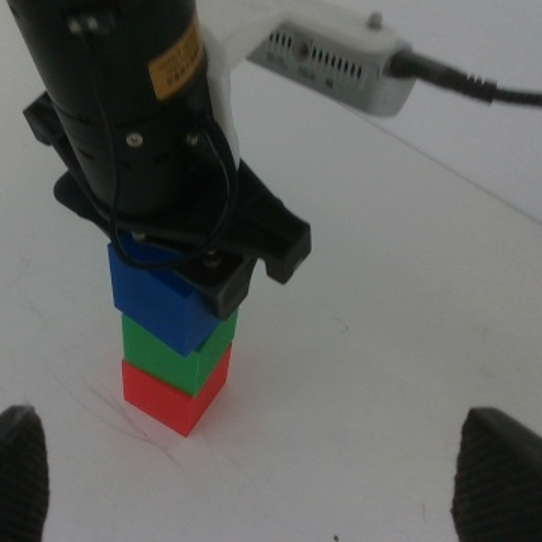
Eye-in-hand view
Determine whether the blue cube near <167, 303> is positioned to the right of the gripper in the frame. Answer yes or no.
No
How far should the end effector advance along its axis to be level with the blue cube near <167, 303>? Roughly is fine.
8 inches or so.
